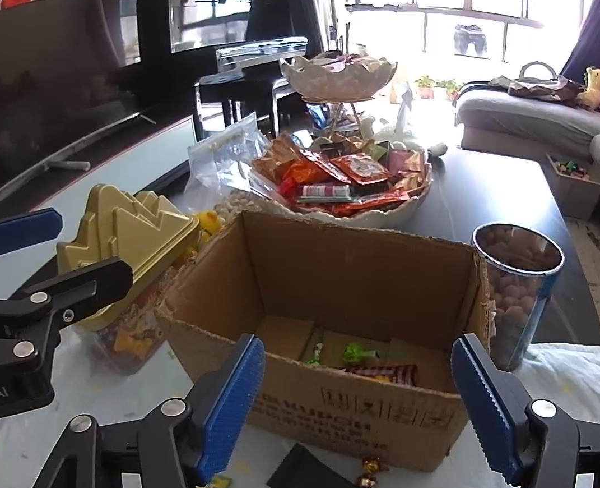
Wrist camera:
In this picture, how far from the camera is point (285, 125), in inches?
85.4 in.
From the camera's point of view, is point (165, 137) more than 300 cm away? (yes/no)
No.
